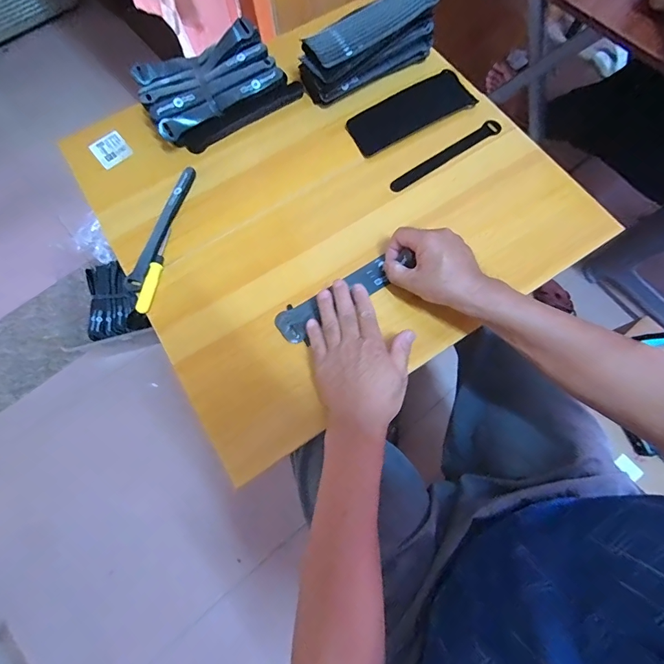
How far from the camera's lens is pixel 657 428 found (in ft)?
1.073

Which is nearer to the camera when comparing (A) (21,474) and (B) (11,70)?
(A) (21,474)

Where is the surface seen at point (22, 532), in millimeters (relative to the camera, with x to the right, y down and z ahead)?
(-737, 476, 876)

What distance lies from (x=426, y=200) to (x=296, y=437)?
364 millimetres

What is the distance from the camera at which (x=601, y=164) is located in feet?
2.680

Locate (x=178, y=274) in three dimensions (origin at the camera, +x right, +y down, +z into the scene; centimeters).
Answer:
(-20.2, -7.6, 48.5)

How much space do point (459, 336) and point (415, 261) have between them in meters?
0.109

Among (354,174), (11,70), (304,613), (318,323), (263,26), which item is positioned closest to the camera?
(304,613)

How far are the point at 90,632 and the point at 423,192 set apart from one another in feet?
3.553

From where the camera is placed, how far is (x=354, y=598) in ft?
0.983

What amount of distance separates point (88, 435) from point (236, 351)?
0.834 metres

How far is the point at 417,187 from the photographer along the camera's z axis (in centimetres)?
52.4

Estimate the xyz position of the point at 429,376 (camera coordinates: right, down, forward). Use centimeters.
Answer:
(25.7, 11.7, 97.1)

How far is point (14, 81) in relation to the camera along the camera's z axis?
51.63 inches

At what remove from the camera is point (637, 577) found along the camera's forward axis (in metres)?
0.252

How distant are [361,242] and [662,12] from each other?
575 millimetres

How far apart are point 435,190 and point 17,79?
164.9cm

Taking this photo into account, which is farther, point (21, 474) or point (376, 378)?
point (21, 474)

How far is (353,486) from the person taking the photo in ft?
1.133

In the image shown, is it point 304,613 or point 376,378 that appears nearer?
point 304,613

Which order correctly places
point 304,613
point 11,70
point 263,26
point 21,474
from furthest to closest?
point 11,70 > point 21,474 > point 263,26 > point 304,613

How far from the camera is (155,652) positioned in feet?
2.541

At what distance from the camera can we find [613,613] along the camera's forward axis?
0.236 metres
